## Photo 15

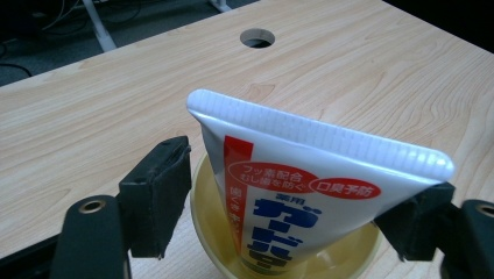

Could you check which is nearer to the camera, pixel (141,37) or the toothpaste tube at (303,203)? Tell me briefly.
The toothpaste tube at (303,203), I think.
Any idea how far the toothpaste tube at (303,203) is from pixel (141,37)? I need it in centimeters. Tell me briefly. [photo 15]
I get 156.4 centimetres.
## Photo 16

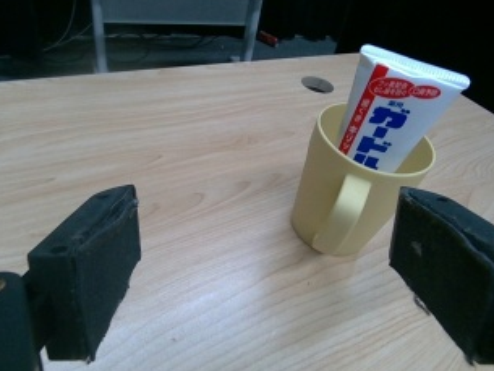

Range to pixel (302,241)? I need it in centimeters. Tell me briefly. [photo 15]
Looks like 7.5 centimetres.
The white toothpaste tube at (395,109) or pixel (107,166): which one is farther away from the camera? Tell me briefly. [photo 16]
I'd go with pixel (107,166).
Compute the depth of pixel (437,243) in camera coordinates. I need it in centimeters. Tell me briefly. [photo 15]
6.8 centimetres.
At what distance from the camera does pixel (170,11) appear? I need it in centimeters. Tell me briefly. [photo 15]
155.7 centimetres.
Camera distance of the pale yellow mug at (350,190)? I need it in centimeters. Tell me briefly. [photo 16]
Roughly 22.4 centimetres from the viewpoint.
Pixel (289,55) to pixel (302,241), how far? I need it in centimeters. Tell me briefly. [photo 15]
29.9 centimetres
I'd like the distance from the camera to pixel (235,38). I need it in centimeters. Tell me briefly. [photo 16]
The camera is 212.6 centimetres from pixel (235,38).
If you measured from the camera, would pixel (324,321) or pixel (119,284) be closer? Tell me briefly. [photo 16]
Pixel (119,284), I think.
